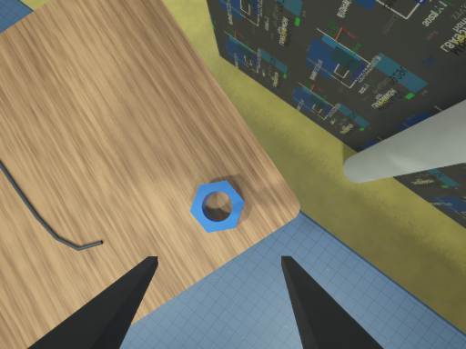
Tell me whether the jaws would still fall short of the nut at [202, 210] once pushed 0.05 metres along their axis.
yes
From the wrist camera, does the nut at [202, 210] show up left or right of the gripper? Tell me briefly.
Hmm, left.
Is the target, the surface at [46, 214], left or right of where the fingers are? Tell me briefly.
Hmm, left.
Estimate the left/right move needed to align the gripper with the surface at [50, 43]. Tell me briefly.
Close to 0.168 metres left.
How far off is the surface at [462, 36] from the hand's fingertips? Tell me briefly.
Looks like 0.429 metres.
